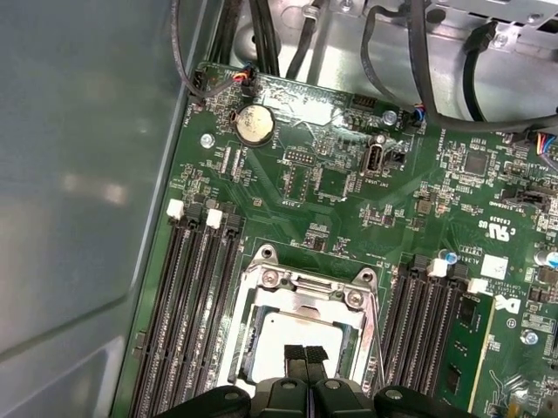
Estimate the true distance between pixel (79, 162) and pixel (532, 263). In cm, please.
22.1

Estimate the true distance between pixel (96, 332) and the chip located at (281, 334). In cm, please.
8.8

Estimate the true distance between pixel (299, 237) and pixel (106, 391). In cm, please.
13.4

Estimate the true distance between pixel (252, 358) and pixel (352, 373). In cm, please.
5.4

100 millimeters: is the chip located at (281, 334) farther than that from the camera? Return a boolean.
true

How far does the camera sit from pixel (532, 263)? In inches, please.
7.3

